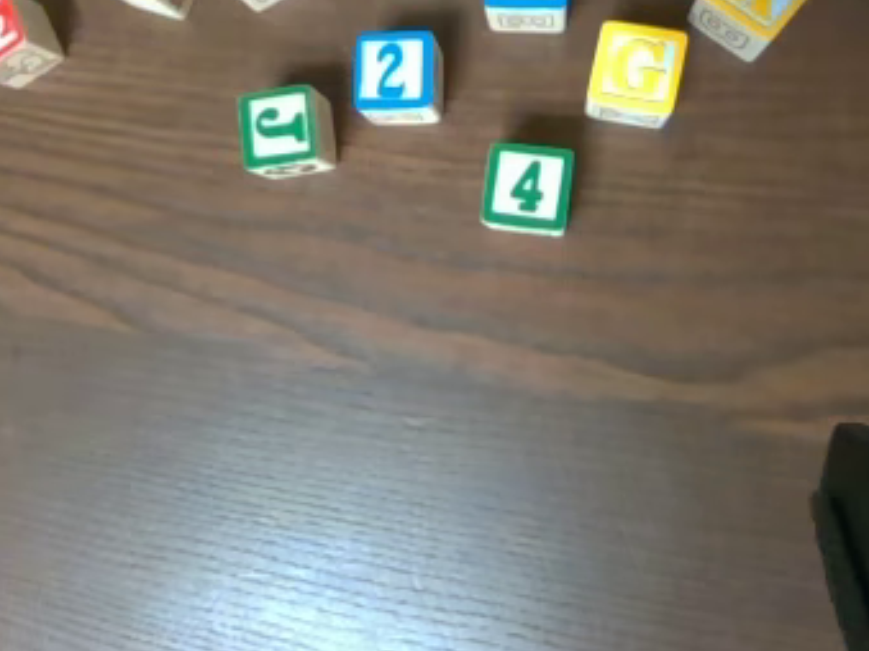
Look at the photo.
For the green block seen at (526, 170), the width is 3 centimetres.
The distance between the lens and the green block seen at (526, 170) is 30 centimetres.
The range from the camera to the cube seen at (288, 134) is 32 centimetres.
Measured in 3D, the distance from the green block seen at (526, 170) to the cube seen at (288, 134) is 9 centimetres.
